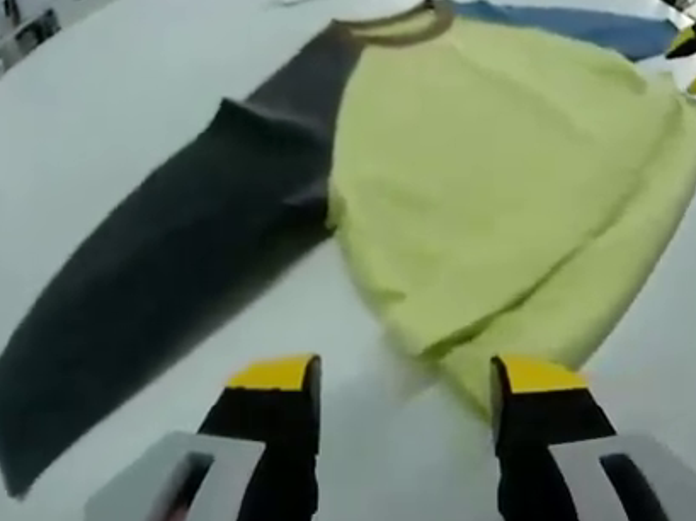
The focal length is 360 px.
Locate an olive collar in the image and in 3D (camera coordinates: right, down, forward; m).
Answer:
[392,24], at (0.037, -0.227, 0.295)

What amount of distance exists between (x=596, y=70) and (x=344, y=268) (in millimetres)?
292

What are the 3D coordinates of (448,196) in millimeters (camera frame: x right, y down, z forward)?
(53, -34, 185)

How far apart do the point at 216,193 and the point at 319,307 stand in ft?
0.314

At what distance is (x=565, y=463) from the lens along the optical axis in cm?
5.5

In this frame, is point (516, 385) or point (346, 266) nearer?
point (516, 385)

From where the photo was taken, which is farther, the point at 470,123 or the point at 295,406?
the point at 470,123

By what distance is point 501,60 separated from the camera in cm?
25.2

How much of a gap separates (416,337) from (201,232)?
0.416 ft

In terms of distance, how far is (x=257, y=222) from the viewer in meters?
0.189

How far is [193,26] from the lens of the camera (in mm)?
361

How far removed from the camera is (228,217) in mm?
193

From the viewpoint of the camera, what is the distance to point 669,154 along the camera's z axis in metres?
0.184

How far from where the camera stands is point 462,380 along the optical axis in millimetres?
137

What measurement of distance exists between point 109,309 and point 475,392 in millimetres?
190

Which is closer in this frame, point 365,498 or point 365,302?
point 365,498

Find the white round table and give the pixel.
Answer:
(99, 94)

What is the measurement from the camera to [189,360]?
0.519 ft

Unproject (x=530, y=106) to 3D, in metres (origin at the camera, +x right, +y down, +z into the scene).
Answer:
(0.130, -0.109, 0.218)
